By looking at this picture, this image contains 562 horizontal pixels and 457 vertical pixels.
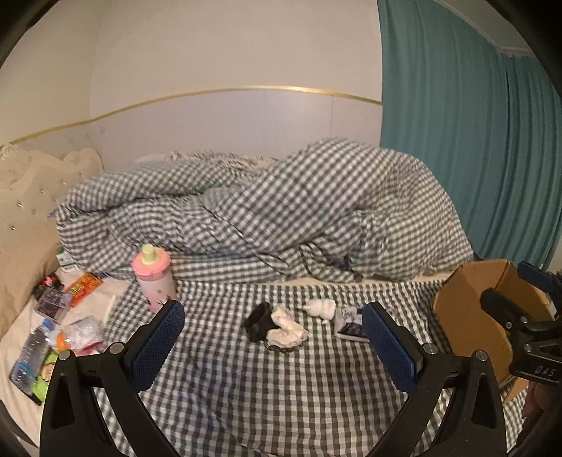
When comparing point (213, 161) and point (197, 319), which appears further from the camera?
point (213, 161)

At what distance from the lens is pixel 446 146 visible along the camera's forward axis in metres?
1.164

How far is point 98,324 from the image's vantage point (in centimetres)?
34.1

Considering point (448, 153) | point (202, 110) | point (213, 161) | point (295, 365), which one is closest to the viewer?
point (295, 365)

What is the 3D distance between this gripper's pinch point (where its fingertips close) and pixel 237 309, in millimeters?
355

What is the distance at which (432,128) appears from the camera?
1108 mm

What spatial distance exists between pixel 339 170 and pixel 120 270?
612mm

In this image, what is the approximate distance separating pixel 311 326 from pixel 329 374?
0.117m

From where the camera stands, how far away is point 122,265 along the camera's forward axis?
0.485 metres

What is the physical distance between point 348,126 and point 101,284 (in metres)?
1.420

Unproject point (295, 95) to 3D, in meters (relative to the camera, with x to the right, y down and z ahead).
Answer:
(0.130, -0.838, 1.044)

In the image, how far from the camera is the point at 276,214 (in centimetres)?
46.4

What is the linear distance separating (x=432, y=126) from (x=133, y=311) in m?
1.931

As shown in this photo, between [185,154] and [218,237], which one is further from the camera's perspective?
[185,154]

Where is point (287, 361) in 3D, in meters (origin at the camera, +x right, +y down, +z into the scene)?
(0.026, 0.218, 0.348)

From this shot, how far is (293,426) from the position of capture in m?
0.236

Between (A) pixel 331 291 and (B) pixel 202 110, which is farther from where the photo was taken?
(B) pixel 202 110

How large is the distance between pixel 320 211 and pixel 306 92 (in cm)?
98.2

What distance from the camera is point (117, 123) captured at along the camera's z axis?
106.5 centimetres

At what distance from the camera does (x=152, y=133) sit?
1.132 metres

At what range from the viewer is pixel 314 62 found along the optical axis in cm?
92.8

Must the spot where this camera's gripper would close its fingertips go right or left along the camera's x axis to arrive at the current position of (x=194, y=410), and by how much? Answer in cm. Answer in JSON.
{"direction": "left", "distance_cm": 12.4}

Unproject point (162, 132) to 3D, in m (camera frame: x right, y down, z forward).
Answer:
(-0.706, -0.695, 1.131)

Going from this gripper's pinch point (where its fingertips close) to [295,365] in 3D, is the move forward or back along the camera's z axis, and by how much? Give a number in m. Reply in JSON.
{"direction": "forward", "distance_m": 0.210}

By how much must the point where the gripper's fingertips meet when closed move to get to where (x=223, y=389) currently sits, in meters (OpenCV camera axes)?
(-0.082, 0.211, 0.161)

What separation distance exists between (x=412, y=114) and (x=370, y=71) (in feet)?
1.412

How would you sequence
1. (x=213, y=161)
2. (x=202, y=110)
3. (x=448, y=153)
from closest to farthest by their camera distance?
(x=213, y=161) → (x=202, y=110) → (x=448, y=153)
